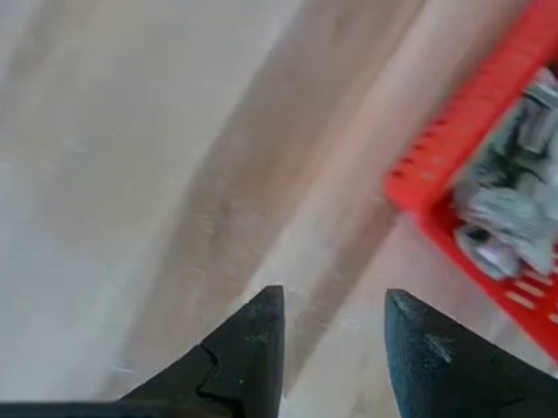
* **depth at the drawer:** Not visible
* **the spot at pixel (419, 124) depth value:** 21 centimetres
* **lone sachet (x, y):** Not in the image
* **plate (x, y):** Not in frame
* **distance between the spot at pixel (433, 122) and the spot at pixel (207, 207):** 10 centimetres
